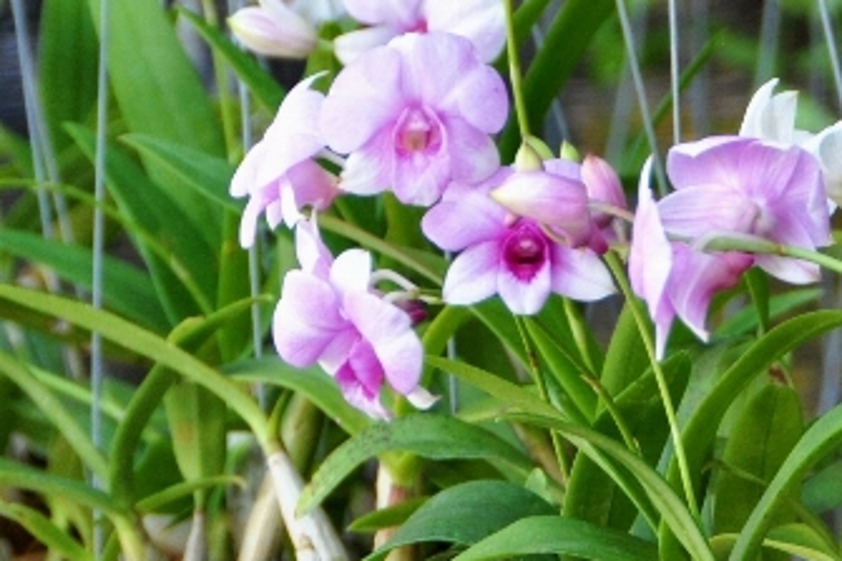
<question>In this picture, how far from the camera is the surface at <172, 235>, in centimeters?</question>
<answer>68.6 centimeters.</answer>
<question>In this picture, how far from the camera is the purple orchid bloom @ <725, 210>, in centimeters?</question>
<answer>50.1 centimeters.</answer>
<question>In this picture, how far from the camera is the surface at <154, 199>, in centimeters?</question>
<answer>69.1 centimeters.</answer>
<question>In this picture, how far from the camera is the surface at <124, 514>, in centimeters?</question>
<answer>66.3 centimeters.</answer>
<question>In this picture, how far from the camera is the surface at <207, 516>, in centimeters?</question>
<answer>68.6 centimeters.</answer>
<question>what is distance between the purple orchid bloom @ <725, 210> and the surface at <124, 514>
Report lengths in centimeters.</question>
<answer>21.5 centimeters.</answer>
